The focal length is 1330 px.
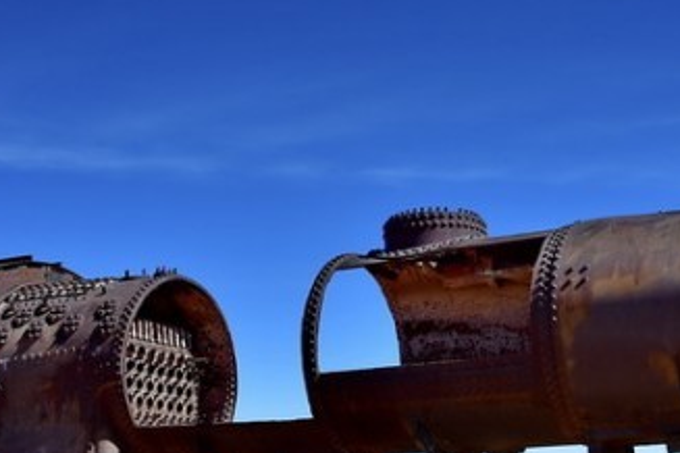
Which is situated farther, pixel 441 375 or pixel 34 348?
pixel 34 348

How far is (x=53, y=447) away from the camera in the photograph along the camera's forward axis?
1247 centimetres

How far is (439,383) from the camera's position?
10600 millimetres

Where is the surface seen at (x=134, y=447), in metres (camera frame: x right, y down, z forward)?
(-1.95, 2.11, 12.61)

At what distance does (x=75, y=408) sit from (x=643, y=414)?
547cm

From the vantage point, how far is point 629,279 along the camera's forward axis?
974 cm

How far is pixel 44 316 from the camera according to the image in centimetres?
1331

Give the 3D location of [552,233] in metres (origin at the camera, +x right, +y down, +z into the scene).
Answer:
(1.68, 0.06, 10.48)

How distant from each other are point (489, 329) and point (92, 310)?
4.05 meters

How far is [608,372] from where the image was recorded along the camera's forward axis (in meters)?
9.69

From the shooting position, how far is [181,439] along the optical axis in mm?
12682

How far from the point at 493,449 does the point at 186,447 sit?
3.44 meters

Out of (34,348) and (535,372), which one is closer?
(535,372)

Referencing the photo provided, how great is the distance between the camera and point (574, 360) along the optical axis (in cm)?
980

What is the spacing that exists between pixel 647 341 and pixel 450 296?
2128 mm

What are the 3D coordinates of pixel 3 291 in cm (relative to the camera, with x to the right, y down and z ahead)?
(-355, 70, 1413)

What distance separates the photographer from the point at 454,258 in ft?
36.1

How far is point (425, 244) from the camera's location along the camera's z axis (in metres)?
11.2

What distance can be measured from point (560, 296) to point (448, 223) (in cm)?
163

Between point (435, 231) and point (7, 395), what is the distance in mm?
4615

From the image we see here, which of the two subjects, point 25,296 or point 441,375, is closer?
point 441,375
